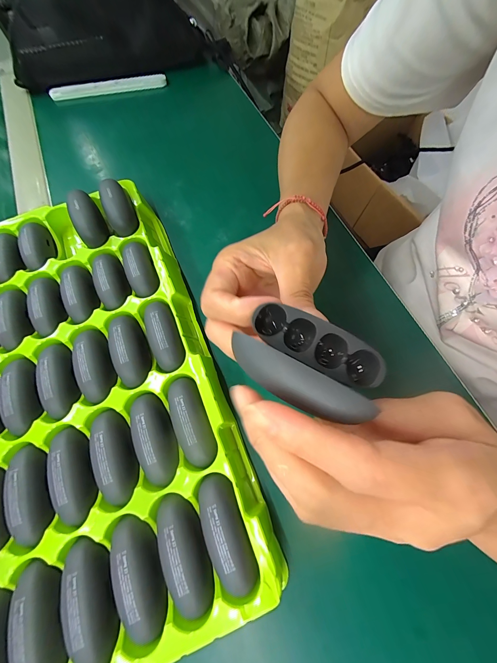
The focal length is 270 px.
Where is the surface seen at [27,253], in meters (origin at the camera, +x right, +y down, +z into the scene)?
(-0.216, -0.076, 0.261)

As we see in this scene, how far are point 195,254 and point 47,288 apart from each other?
144 mm

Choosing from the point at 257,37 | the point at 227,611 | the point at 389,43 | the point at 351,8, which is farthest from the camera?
the point at 257,37

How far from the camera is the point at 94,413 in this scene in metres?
0.206

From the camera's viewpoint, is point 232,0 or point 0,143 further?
point 232,0

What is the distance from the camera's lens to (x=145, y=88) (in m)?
0.411

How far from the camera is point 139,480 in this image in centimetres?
18.8

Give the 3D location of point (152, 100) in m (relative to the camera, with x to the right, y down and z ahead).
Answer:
(-0.149, -0.359, 0.414)

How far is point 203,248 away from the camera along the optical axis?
0.964 feet

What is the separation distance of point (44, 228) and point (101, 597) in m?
0.329

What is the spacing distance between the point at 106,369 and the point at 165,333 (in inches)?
2.24

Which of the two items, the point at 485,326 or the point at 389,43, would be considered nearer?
the point at 389,43

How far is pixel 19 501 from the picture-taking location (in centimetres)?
17.9

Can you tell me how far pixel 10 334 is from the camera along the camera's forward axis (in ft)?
0.759

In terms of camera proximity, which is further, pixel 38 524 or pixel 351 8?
pixel 351 8

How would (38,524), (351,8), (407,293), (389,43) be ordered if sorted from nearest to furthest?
1. (38,524)
2. (389,43)
3. (407,293)
4. (351,8)

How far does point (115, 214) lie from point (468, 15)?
299 mm

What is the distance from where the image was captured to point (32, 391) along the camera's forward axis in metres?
0.216

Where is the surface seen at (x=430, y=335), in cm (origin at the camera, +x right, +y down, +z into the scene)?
(21.6, 0.4, 31.7)

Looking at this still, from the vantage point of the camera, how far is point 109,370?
219 mm

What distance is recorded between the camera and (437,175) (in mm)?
784

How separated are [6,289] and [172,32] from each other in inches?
17.25

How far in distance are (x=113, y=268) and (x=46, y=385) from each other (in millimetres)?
114
